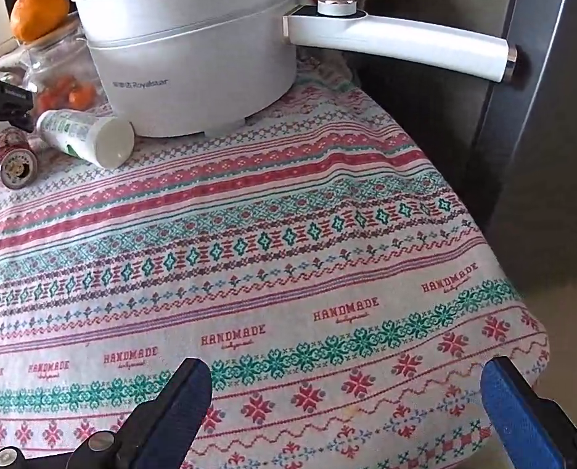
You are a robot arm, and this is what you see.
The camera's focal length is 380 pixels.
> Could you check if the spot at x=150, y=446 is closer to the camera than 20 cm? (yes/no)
yes
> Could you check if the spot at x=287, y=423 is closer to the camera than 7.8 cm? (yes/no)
no
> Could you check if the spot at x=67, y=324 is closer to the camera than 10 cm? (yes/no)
no
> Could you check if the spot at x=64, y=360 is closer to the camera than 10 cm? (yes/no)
no
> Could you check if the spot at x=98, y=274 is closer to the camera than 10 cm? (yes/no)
no
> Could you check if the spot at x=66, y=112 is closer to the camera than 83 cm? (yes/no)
yes
